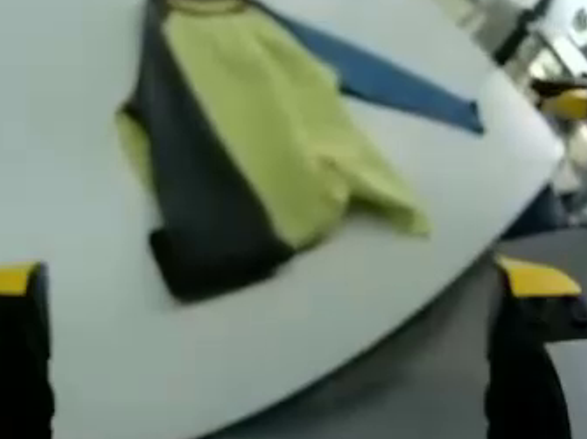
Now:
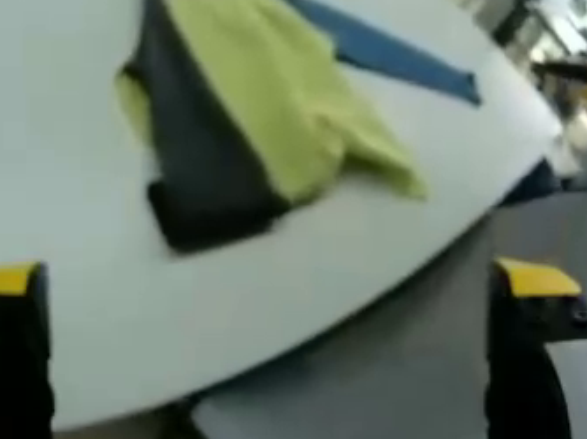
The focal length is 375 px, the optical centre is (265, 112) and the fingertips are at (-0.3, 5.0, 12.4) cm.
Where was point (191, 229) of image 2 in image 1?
[194, 277]
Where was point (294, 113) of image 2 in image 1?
[297, 155]
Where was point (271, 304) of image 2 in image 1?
[275, 351]
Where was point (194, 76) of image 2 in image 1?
[194, 114]
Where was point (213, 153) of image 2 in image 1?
[214, 198]
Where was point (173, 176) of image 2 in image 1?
[174, 223]
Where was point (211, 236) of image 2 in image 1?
[214, 284]
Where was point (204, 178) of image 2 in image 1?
[206, 224]
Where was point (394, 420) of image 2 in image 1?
out of view
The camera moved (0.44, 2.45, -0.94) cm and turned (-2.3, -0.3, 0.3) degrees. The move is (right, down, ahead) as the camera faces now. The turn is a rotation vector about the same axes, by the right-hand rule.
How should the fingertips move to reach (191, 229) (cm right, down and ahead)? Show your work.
In image 1: (194, 277)
Lens distortion: too large to triangulate
Estimated depth ≈ 25.8 cm
Right of the camera ≈ -5.4 cm
Down from the camera ≈ 8.5 cm
From the fingertips = (right, down, depth) − fingertips = (-5.4, 8.5, 25.8) − (-0.3, 5.0, 12.4) = (-5.1, 3.5, 13.4) cm
Between the fingers? no
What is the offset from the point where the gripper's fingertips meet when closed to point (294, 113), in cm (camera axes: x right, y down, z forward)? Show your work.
In image 1: (297, 155)
Lens distortion: small
With the camera's turn undone = (297, 155) rotated by (2.3, 0.3, -0.3) degrees = (299, 140)
Disparity in y = 140 − 113 = 27 px
Pixels from centre = 140 − 112 = 28 px
Depth = (focal length × move down − pixels from centre × move ahead) / disparity = (375 × 2.45 − 28 × (-0.94)) / 27 = (918.75 − (-26.32)) / 27 = 945.07 / 27 = 35.0 cm
Right of the camera = (x − centre x) × depth / focal length = (294 − 265) × 35.0 / 375 = 2.7 cm
Down from the camera = (y − centre y) × depth / focal length = (113 − 112) × 35.0 / 375 = 0.1 cm
From the fingertips = (right, down, depth) − fingertips = (2.7, 0.1, 35.0) − (-0.3, 5.0, 12.4) = (3.0, -4.9, 22.6) cm
Between the fingers? no
